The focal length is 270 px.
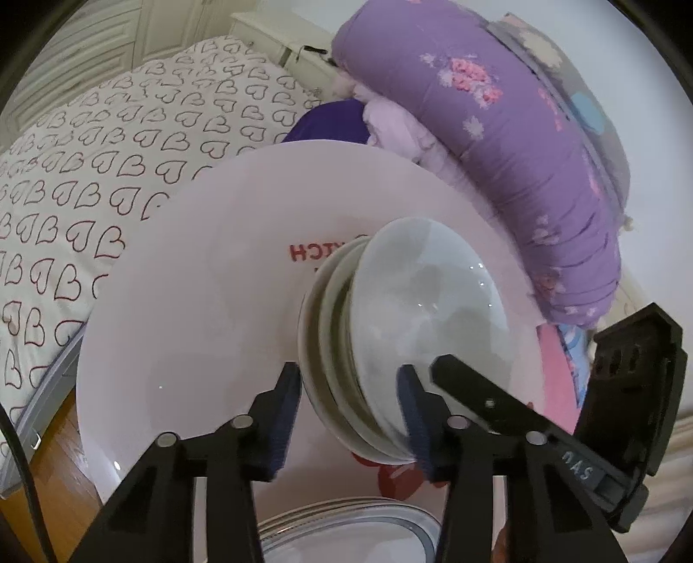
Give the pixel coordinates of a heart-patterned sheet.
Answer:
(87, 151)

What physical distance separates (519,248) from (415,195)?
0.463 meters

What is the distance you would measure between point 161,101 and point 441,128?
2.835 feet

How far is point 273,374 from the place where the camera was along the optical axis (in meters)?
0.184

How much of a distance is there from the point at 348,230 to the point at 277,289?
0.093 meters

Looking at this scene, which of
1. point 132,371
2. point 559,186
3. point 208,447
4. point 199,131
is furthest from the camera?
point 199,131

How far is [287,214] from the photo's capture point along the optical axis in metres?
0.223

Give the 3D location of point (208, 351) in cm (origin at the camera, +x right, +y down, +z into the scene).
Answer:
(-9.4, 3.3, 16.4)

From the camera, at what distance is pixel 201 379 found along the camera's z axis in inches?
6.16

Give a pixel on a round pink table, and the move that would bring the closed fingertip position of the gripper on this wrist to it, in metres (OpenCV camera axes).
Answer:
[195,312], offset (-0.105, -0.028, 0.035)

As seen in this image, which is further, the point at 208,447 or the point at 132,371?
the point at 132,371

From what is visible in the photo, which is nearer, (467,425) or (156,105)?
(467,425)

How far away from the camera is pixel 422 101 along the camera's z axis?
0.469 m

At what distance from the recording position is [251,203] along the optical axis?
20.6cm

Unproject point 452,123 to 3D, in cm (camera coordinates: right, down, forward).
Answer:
(21.6, -38.2, 46.8)

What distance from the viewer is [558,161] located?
0.392 metres

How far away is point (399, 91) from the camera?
481 mm

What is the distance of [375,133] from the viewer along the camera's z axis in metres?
0.588
